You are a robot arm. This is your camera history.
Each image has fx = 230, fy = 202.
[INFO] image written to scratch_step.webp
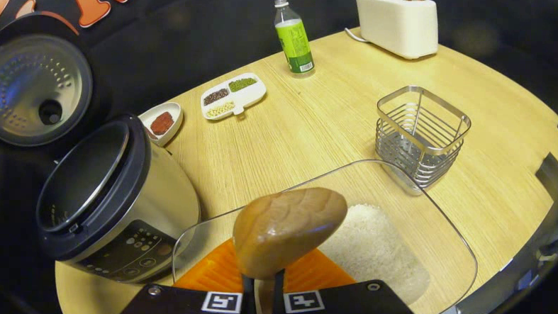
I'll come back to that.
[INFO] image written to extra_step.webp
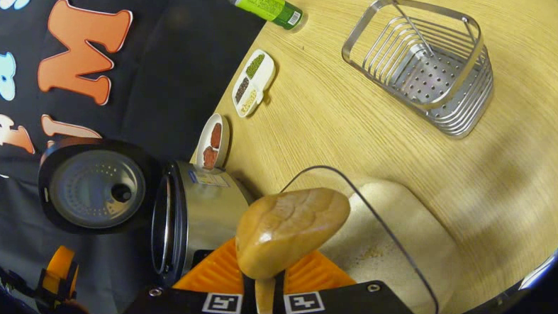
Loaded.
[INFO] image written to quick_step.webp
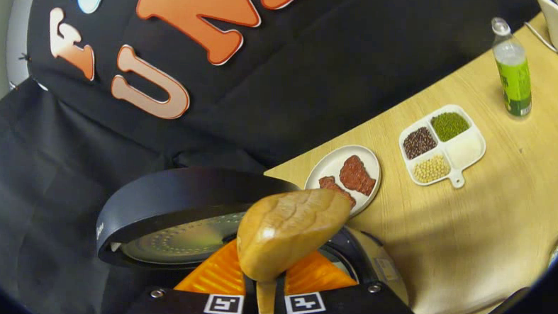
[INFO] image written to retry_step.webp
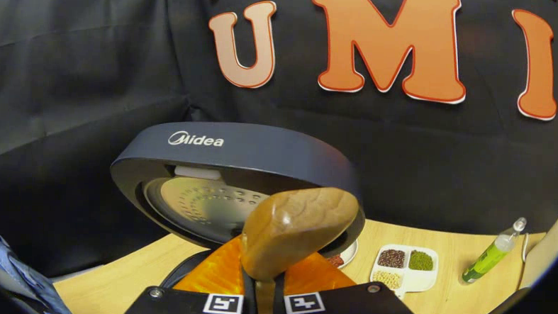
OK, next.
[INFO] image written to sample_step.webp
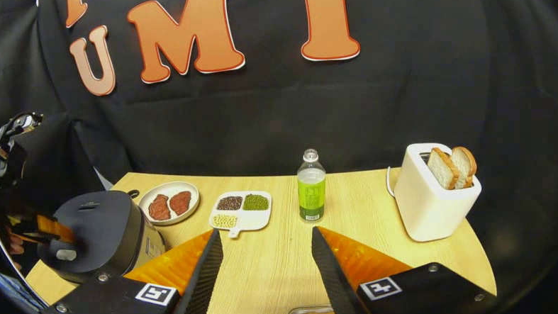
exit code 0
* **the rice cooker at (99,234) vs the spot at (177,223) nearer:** The rice cooker at (99,234)
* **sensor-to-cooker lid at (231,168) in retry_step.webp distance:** 9 centimeters
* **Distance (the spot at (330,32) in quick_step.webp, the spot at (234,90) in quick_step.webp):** 30 centimeters
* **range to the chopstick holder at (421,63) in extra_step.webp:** 19 centimeters
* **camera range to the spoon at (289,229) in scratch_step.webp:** 8 centimeters
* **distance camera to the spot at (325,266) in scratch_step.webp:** 10 centimeters
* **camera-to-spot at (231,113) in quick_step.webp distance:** 63 centimeters
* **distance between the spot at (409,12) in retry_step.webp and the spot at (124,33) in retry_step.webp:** 99 centimeters
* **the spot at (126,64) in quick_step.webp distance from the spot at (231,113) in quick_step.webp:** 37 centimeters
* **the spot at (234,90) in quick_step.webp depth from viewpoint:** 56 centimeters
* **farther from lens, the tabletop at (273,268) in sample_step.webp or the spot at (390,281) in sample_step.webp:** The tabletop at (273,268) in sample_step.webp
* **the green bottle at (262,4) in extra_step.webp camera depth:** 32 centimeters
